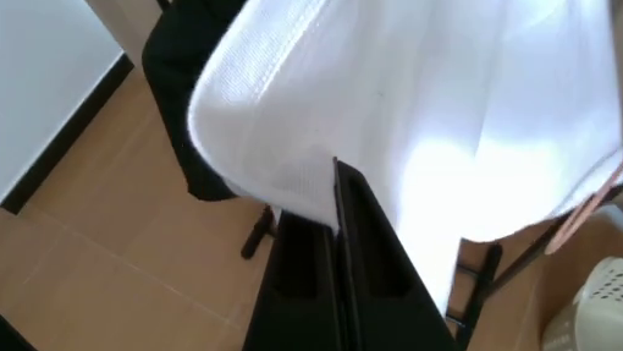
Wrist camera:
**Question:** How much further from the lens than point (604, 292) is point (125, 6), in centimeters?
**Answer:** 43 cm.

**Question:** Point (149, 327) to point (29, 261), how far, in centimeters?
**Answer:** 63 cm.

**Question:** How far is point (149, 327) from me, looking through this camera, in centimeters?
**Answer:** 135 cm.

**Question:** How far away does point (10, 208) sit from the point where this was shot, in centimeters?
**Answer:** 159 cm.

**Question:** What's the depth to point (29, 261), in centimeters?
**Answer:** 153 cm.

